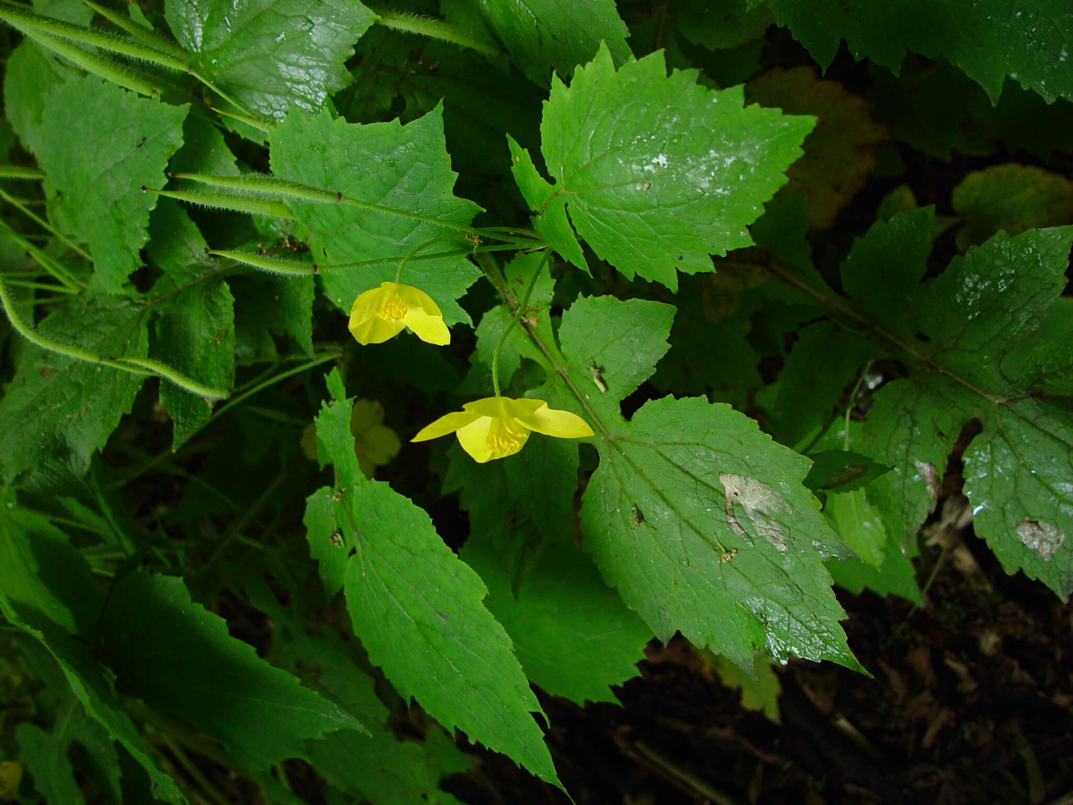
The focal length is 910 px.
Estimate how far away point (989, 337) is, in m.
0.179
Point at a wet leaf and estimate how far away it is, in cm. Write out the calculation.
Position in the image: (696, 502)
Edge pixels: (570, 309), (853, 666)
Apparent size = √((853 − 570)² + (666 − 309)²) = 456 px
Actual size ≈ 8.1 cm
Distance = focal length × actual size ÷ apparent size = 910 × 8.1 ÷ 456 = 16.2 cm
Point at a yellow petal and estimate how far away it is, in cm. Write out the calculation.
Position in the image: (554, 422)
Edge pixels: (518, 412), (591, 432)
Apparent size = √((591 − 518)² + (432 − 412)²) = 76 px
Actual size ≈ 1.2 cm
Distance = focal length × actual size ÷ apparent size = 910 × 1.2 ÷ 76 = 14.4 cm
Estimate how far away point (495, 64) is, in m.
0.178
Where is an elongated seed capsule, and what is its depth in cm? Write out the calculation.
Position in the image: (264, 186)
Edge pixels: (172, 175), (337, 196)
Apparent size = √((337 − 172)² + (196 − 175)²) = 166 px
Actual size ≈ 3.0 cm
Distance = focal length × actual size ÷ apparent size = 910 × 3.0 ÷ 166 = 16.4 cm
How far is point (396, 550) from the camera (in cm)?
17.1
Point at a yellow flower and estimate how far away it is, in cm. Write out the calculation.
Position in the image: (503, 425)
Edge pixels: (411, 440), (583, 421)
Apparent size = √((583 − 411)² + (440 − 421)²) = 173 px
Actual size ≈ 2.9 cm
Distance = focal length × actual size ÷ apparent size = 910 × 2.9 ÷ 173 = 15.3 cm
